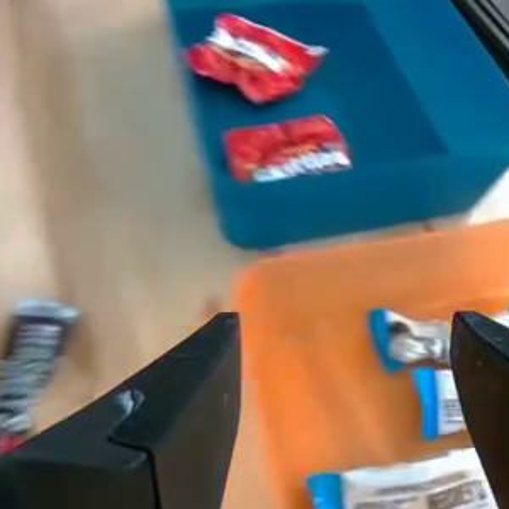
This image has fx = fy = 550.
Input: To grasp the red candy seen at (246,56), what opening width is needed?
Output: The width across the red candy seen at (246,56) works out to 0.076m.
